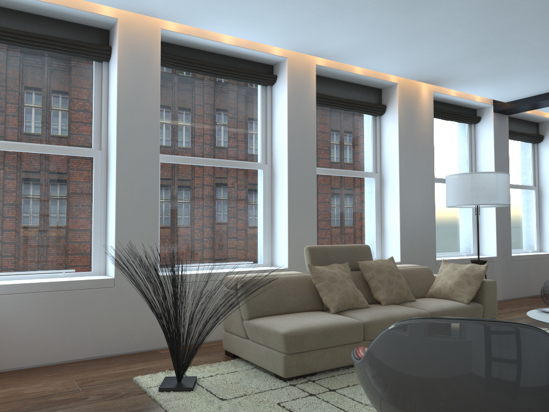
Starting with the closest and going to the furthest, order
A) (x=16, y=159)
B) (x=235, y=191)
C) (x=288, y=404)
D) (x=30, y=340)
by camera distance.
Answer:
(x=288, y=404) → (x=30, y=340) → (x=16, y=159) → (x=235, y=191)

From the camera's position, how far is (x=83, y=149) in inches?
173

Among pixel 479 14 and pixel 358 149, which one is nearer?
pixel 479 14

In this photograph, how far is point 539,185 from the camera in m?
8.53

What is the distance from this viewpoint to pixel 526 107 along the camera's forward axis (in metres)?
7.03

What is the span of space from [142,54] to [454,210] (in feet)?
16.7

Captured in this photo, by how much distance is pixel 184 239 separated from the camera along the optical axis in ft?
16.1

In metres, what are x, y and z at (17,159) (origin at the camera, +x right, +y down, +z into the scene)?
(-2.22, -0.40, 4.11)

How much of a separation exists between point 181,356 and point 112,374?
0.78 metres

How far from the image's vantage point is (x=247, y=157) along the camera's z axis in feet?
17.7

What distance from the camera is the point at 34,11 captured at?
4136 mm

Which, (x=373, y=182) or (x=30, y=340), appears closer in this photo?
(x=30, y=340)

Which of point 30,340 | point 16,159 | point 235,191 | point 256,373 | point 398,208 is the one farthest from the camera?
point 398,208

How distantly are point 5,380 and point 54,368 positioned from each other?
371 millimetres

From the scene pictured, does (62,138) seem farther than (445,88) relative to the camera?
No

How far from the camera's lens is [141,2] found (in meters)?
3.98

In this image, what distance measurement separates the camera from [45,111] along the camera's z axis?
4274 mm

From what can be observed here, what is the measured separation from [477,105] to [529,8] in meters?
3.36

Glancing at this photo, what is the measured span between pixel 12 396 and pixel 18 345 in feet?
2.29

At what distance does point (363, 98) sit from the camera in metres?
6.27

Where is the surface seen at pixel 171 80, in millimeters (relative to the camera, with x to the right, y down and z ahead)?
(-1065, -1299, 4933)

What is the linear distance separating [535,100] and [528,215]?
7.89ft

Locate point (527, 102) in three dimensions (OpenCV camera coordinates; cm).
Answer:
(366, -150, 689)
